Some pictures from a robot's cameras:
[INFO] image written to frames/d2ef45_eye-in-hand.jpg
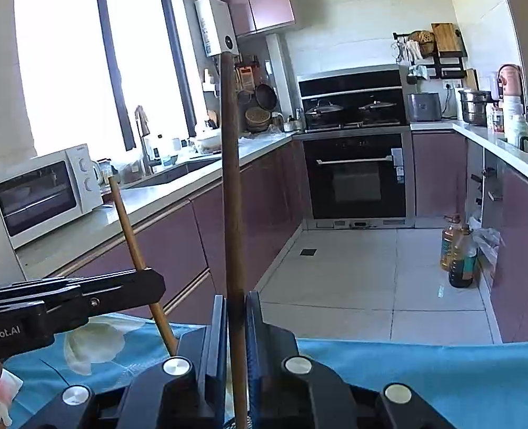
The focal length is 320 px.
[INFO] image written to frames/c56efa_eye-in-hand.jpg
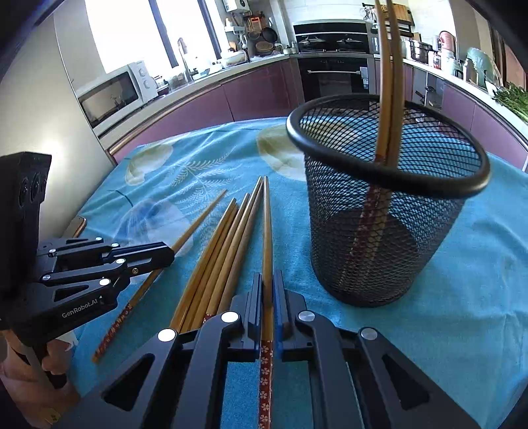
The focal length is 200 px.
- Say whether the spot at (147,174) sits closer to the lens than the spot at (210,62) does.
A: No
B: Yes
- B
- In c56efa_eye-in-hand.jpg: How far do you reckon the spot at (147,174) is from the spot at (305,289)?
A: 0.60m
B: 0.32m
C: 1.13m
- B
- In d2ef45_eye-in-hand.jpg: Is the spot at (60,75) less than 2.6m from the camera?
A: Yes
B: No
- A
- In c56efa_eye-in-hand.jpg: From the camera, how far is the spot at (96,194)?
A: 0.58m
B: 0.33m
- B
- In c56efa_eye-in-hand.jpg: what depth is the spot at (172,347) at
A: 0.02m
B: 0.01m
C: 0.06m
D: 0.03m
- C
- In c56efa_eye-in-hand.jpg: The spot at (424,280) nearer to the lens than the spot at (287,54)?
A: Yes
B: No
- A
